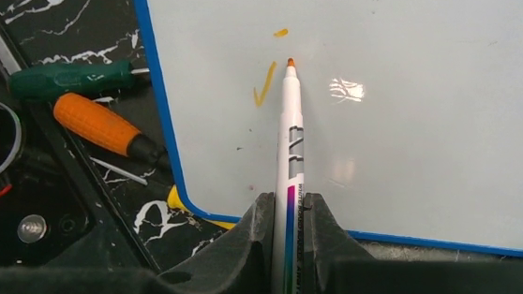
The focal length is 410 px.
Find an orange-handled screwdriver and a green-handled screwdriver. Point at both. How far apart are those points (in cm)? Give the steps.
Orange-handled screwdriver: at (99, 126), depth ≈ 28.0 cm
Green-handled screwdriver: at (68, 80), depth ≈ 29.1 cm
Difference in the image plane ≈ 4.4 cm
Depth difference = 29.1 - 28.0 = 1.1 cm
Distance = √(difference in the image plane² + depth difference²) = √(4.4² + 1.1²) = 4.5 cm
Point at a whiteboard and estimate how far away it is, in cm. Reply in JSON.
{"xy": [476, 140], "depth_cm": 20.2}
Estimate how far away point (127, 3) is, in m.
0.335
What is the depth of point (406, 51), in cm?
17.7
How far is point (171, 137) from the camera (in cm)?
22.0
